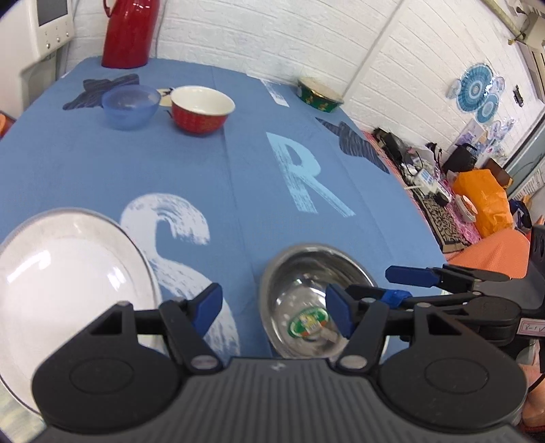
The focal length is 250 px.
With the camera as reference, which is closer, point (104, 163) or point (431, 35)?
point (104, 163)

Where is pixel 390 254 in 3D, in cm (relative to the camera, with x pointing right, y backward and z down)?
(18.4, -39.9, 4.7)

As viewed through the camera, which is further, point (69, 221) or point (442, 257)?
point (442, 257)

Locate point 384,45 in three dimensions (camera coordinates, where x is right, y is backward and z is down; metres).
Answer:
(0.372, -0.690, -0.651)

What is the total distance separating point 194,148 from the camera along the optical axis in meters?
0.36

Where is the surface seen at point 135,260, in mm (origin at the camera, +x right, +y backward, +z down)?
(-116, -177, 27)

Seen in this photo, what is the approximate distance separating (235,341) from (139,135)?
0.33 m

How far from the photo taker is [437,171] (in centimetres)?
101.5

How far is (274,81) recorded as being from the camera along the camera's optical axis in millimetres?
740

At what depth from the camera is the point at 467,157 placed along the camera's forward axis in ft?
3.88

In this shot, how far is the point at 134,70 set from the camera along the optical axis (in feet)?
1.54

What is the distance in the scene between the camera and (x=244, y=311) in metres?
0.24

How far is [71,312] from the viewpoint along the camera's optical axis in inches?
6.08

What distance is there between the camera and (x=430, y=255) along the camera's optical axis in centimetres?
45.4

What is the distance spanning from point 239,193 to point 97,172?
7.86 inches

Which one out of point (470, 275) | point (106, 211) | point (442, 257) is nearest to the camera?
point (470, 275)

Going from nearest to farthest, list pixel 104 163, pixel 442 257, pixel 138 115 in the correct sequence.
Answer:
pixel 104 163
pixel 138 115
pixel 442 257

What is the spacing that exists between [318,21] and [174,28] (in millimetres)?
436

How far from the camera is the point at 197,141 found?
379mm

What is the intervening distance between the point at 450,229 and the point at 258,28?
95.2 centimetres

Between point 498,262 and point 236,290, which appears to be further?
point 498,262

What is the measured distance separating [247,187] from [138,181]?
151 millimetres

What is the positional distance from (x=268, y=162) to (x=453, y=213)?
3.050 feet
